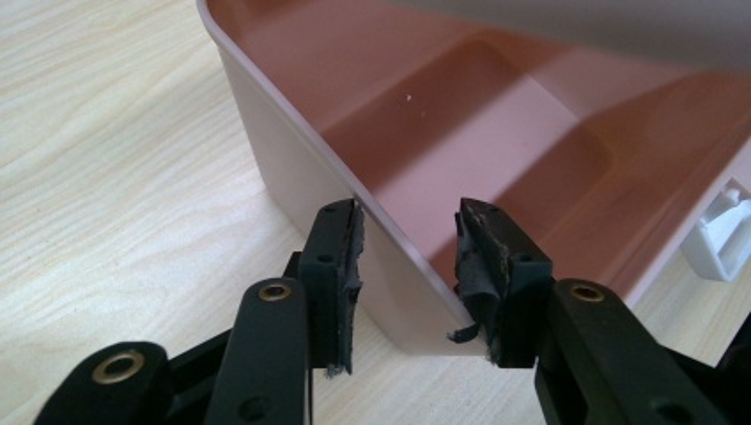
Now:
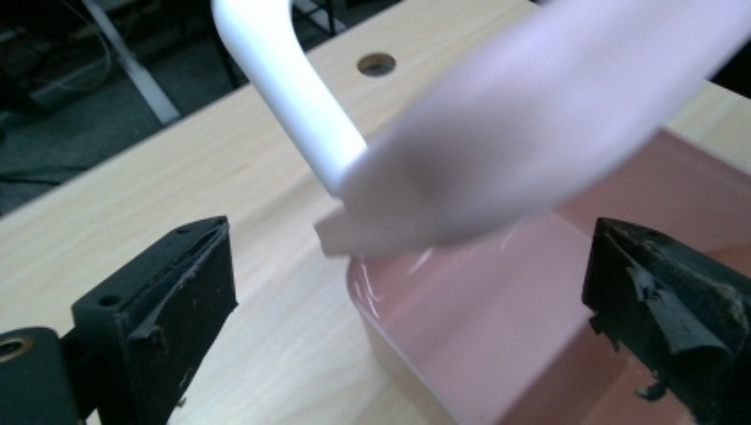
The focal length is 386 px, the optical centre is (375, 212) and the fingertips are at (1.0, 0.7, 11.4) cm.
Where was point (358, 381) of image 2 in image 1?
[246, 221]
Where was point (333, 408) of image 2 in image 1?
[210, 250]
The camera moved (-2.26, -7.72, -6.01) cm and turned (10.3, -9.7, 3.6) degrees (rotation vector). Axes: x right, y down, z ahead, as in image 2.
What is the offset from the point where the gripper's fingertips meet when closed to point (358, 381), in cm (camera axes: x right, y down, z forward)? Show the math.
Same point in image 1: (246, 221)
Lens distortion: small
With the camera's turn undone = (246, 221) rotated by (-10.3, 9.7, -3.6) degrees = (316, 296)
Disparity in y = 296 - 381 = -85 px
Pixels from centre = 296 - 212 = 84 px
Depth = (focal length * move down - pixels from centre * move ahead) / disparity = (386 * (-7.72) - 84 * (-6.01)) / (-85) = (-2979.92 - (-504.84)) / (-85) = -2475.08 / (-85) = 29.1 cm
Right of the camera = (x - centre x) * depth / focal length = (358 - 375) * 29.1 / 386 = -1.3 cm
Down from the camera = (y - centre y) * depth / focal length = (381 - 212) * 29.1 / 386 = 12.7 cm
Offset = (right, down, depth) - fingertips = (-1.3, 12.7, 29.1) - (1.0, 0.7, 11.4) = (-2.3, 12.0, 17.7) cm
Between the fingers? no
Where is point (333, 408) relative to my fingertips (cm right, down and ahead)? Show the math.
Same point in image 1: (210, 250)
Lens distortion: small
With the camera's turn undone = (210, 250) rotated by (-10.3, 9.7, -3.6) degrees = (283, 326)
Disparity in y = 326 - 408 = -82 px
Pixels from centre = 326 - 212 = 114 px
Depth = (focal length * move down - pixels from centre * move ahead) / disparity = (386 * (-7.72) - 114 * (-6.01)) / (-82) = (-2979.92 - (-685.14)) / (-82) = -2294.78 / (-82) = 28.0 cm
Right of the camera = (x - centre x) * depth / focal length = (333 - 375) * 28.0 / 386 = -3.0 cm
Down from the camera = (y - centre y) * depth / focal length = (408 - 212) * 28.0 / 386 = 14.2 cm
Offset = (right, down, depth) - fingertips = (-3.0, 14.2, 28.0) - (1.0, 0.7, 11.4) = (-4.0, 13.5, 16.6) cm
Between the fingers? no
